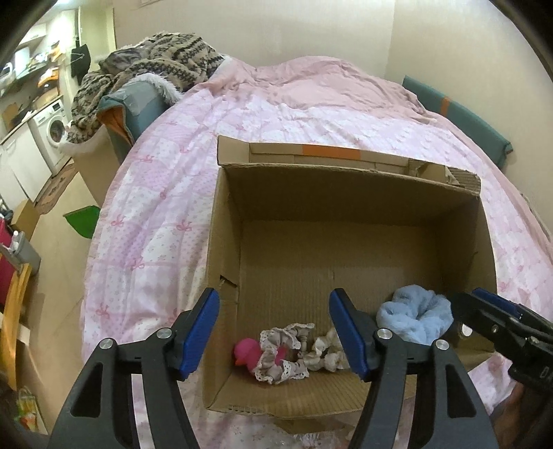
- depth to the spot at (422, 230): 247 millimeters
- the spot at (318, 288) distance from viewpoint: 225 millimeters
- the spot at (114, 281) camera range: 223 millimeters
